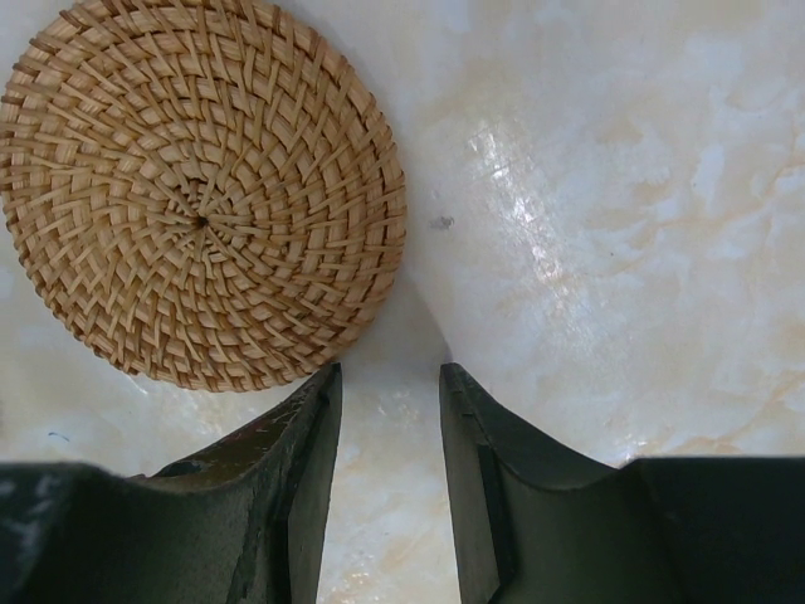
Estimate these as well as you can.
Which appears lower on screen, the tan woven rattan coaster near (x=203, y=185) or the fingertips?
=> the fingertips
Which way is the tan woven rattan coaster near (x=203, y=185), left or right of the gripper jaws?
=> left
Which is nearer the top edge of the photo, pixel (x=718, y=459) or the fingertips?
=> the fingertips
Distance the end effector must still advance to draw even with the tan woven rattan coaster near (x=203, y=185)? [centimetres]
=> 2.8
